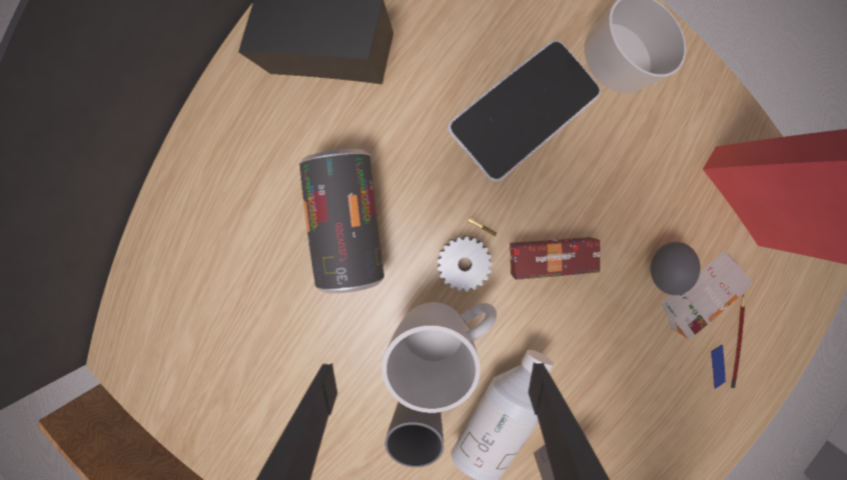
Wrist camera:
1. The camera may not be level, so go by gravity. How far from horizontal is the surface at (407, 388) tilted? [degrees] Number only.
88
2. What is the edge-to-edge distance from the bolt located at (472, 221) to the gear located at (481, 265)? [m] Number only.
0.01
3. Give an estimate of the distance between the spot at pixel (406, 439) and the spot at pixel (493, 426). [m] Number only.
0.10
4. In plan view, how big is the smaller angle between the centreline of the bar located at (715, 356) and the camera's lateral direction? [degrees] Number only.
67
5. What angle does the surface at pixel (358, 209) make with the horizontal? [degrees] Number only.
43
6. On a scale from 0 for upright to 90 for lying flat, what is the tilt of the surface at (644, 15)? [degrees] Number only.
0
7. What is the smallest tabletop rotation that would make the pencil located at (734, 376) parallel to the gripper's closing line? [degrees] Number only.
82
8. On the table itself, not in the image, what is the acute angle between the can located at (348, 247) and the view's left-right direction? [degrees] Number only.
84
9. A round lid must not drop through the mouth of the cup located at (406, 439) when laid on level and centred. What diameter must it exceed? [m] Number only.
0.05
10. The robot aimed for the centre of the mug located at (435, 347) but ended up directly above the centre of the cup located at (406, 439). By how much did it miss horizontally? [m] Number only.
0.09
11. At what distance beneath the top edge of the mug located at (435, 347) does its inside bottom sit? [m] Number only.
0.09
